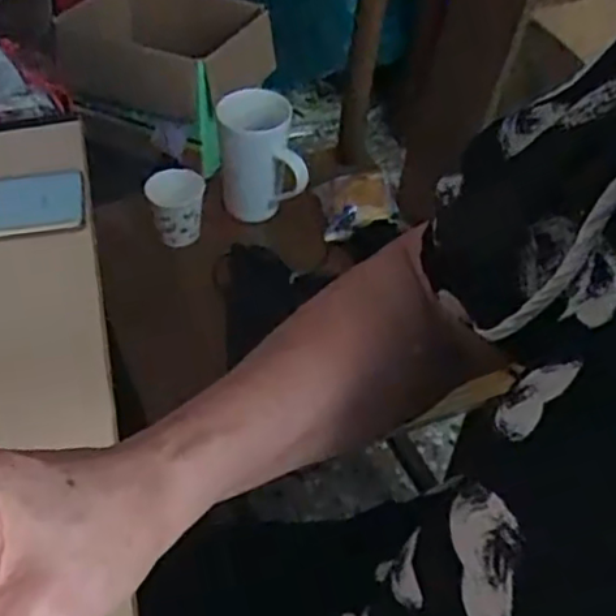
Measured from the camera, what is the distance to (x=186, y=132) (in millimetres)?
1622

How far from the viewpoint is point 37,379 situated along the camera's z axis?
0.609 m

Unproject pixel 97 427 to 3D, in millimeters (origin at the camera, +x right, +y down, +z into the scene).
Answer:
(-171, 97, 609)

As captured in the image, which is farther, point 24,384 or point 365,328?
point 24,384

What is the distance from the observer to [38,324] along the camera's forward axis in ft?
2.019

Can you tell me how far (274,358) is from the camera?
35.6 cm

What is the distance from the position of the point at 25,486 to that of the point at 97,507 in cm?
2.6

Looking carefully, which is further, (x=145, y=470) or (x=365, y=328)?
(x=365, y=328)

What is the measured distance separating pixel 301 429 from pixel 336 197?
2.249ft

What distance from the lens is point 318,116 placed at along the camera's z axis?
2.002 meters

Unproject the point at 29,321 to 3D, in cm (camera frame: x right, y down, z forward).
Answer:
(-23.1, 1.1, 61.6)

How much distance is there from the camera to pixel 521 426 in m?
0.262

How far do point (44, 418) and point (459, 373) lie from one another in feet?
1.147

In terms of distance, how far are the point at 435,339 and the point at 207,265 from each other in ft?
1.846

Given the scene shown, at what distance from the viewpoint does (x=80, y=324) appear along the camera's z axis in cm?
62.1

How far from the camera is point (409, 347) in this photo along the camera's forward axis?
40.0 centimetres

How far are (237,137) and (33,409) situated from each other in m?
0.415

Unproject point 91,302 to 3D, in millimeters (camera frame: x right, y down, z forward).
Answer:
(-181, -4, 629)

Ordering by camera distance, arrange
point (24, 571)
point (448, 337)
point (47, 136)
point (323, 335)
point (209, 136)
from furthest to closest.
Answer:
point (209, 136), point (47, 136), point (448, 337), point (323, 335), point (24, 571)

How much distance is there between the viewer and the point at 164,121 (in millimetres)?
1608

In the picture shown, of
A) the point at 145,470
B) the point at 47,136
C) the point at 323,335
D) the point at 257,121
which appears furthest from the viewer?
the point at 257,121

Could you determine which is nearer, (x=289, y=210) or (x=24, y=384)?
(x=24, y=384)

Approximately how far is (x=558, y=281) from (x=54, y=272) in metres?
0.441
